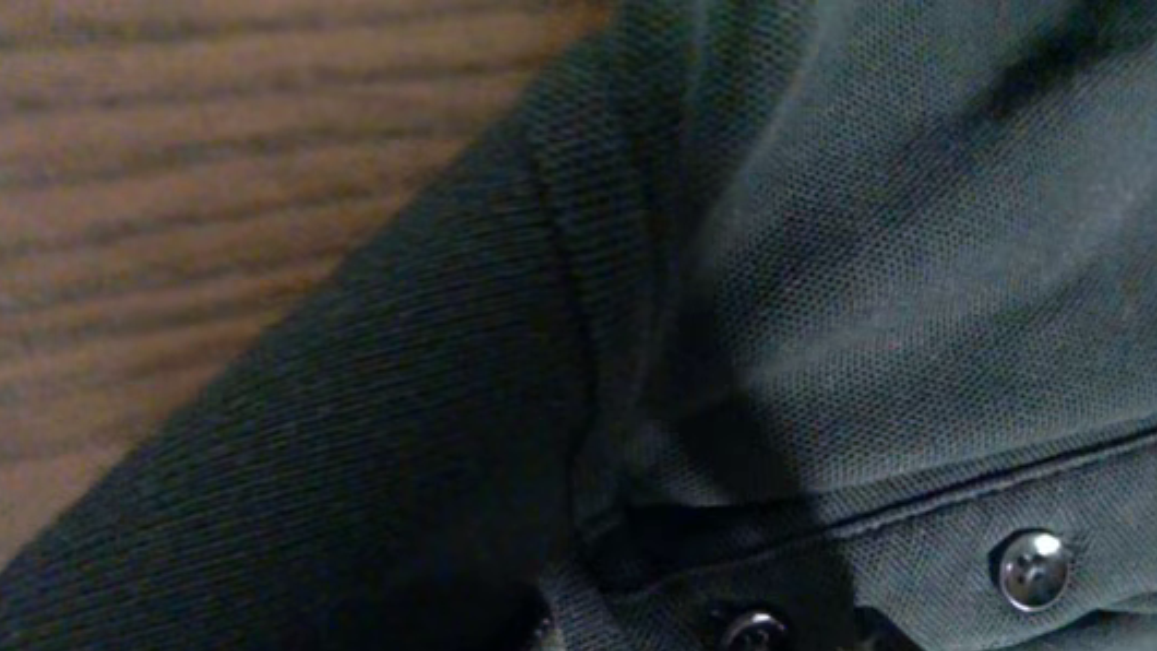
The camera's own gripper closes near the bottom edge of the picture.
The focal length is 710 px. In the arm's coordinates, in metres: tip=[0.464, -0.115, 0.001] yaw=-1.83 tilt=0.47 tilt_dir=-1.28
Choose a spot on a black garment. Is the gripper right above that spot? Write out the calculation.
Black garment: at (876, 291)
Going straight down, the gripper lands at: (677, 644)
Error right in the picture ≈ 0.027 m
Error up in the picture ≈ 0.046 m
Picture right, in the arm's axes = (cos(yaw), sin(yaw)) = (cos(-1.83), sin(-1.83)) = (-0.256, -0.967)
Picture up, in the arm's axes = (-sin(yaw), cos(yaw)) = (0.967, -0.256)
Move = error right · picture right + error up · picture up = 0.027 · (-0.256, -0.967) + 0.046 · (0.967, -0.256) = (0.038, -0.038) m
Goal = tip + move = (0.464, -0.115) + (0.038, -0.038) = (0.502, -0.153) m
Length of the move = √(0.038² + (-0.038)²) = 0.054 m
Lined up (within 0.02 m)? 0.054 ≥ 0.02, so no
